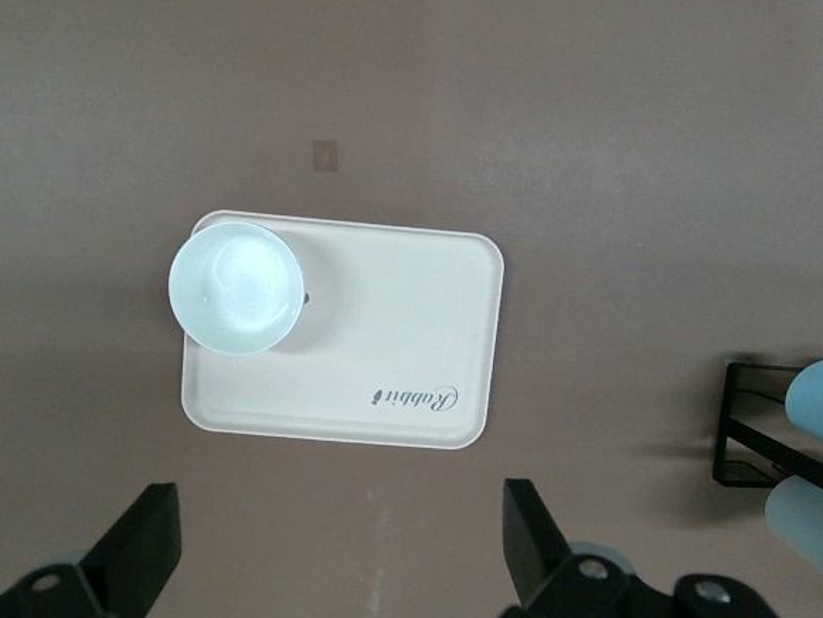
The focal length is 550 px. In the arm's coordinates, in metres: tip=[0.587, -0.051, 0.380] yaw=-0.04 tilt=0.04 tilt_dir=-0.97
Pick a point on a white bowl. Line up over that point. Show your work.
White bowl: at (237, 284)
Where the gripper would land: (358, 299)
Error right in the image: about -0.115 m
Error up in the image: about 0.020 m
Image right, in the arm's axes = (cos(yaw), sin(yaw)) = (cos(-0.04), sin(-0.04)) = (0.999, -0.040)
Image up, in the arm's axes = (-sin(yaw), cos(yaw)) = (0.040, 0.999)
Move = error right * image right + error up * image up = -0.115 * (0.999, -0.040) + 0.020 * (0.040, 0.999) = (-0.114, 0.025) m
Target = tip + move = (0.587, -0.051) + (-0.114, 0.025) = (0.473, -0.026) m
Distance to move = sqrt((-0.114)^2 + 0.025^2) = 0.117 m
Lined up to begin with (within 0.02 m)? 0.117 >= 0.02, so no
